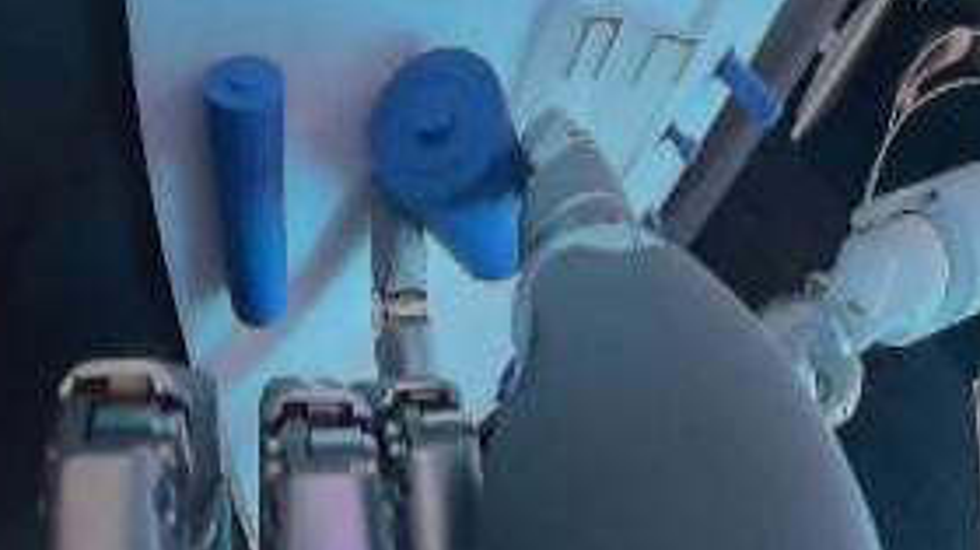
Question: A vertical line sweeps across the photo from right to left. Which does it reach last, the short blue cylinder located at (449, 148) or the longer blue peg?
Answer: The longer blue peg.

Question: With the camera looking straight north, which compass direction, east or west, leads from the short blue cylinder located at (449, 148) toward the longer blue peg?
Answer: West.

